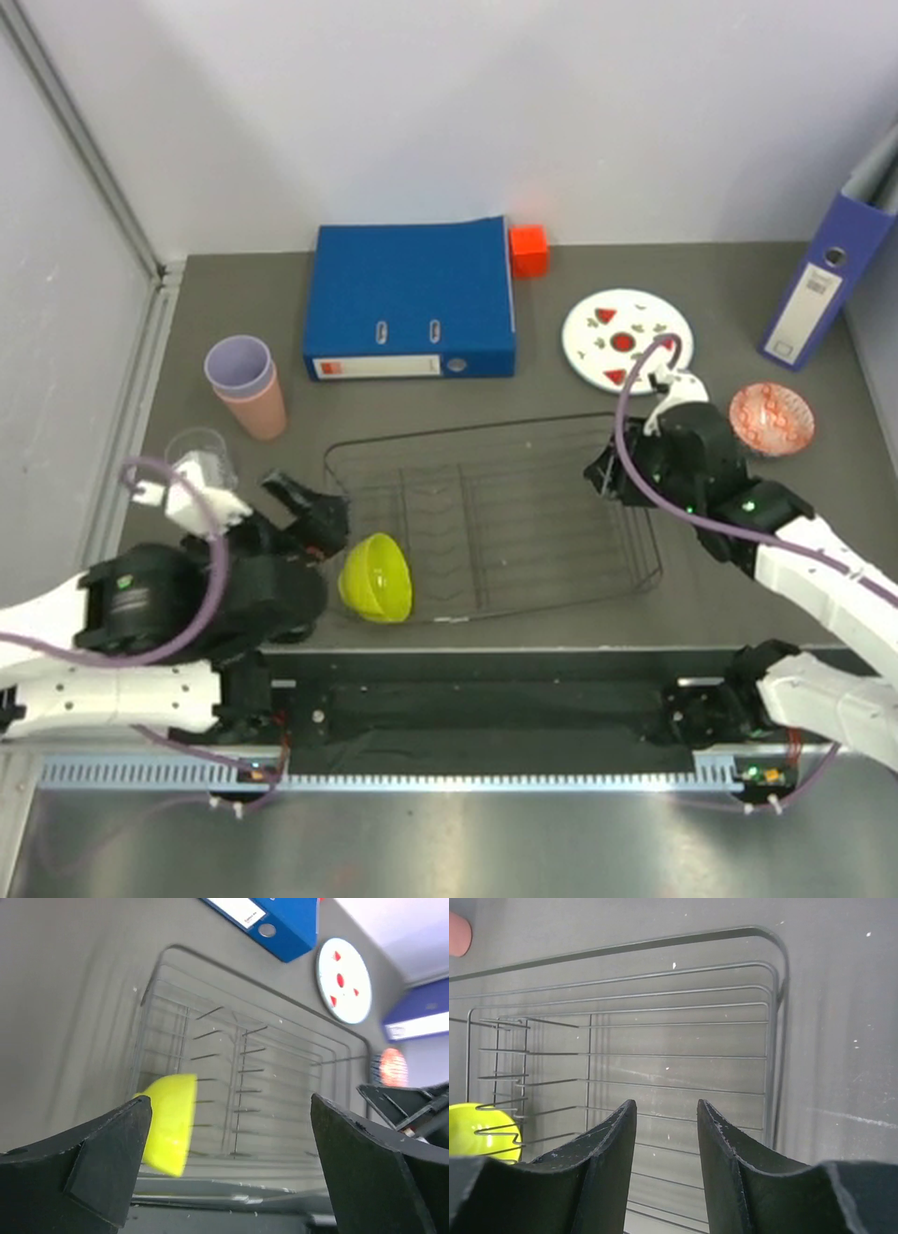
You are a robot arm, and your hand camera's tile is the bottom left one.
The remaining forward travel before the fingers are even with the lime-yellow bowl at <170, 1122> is 40 mm.
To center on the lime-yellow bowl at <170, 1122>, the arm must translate left.
